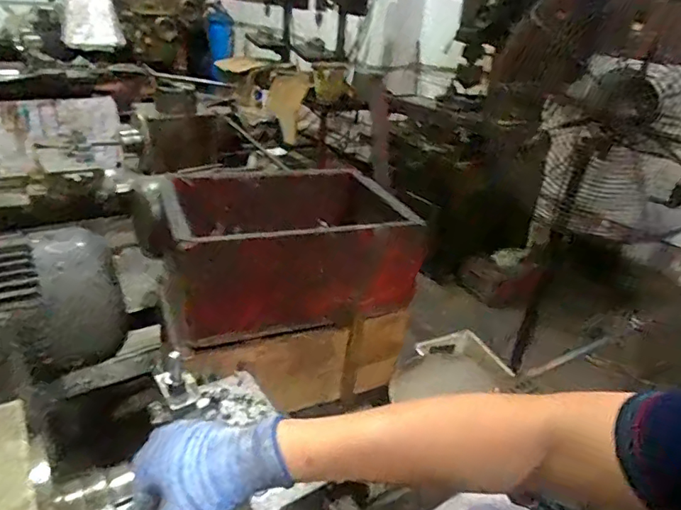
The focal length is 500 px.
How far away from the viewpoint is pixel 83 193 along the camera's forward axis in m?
1.126

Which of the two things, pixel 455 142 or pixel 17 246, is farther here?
pixel 455 142

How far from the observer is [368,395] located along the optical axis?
0.843 meters

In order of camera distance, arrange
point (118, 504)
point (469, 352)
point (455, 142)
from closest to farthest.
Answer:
point (118, 504) → point (469, 352) → point (455, 142)

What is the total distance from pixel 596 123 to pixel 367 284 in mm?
962

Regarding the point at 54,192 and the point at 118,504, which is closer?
the point at 118,504

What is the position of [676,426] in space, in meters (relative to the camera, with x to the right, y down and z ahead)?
(0.201, 0.102, 0.298)

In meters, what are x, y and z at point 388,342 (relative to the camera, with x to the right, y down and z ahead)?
(0.078, 0.143, 0.817)

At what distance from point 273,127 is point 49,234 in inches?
34.92

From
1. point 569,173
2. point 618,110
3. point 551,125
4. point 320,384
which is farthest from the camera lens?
point 569,173

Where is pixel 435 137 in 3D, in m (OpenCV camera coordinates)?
(0.501, -0.620, 2.620)

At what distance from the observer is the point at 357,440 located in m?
0.364

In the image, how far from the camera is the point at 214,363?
68.7 cm

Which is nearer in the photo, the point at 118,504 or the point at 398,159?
the point at 118,504

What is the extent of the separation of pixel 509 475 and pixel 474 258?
2.602 meters

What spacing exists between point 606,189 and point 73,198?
1.967 m

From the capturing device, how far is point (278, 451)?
356mm

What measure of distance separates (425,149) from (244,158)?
1.365 metres

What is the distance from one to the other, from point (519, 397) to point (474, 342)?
1.911ft

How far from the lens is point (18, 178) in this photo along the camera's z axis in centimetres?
119.6

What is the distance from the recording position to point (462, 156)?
241.5 cm

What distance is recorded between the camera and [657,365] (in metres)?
1.982

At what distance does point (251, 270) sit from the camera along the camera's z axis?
70.7cm
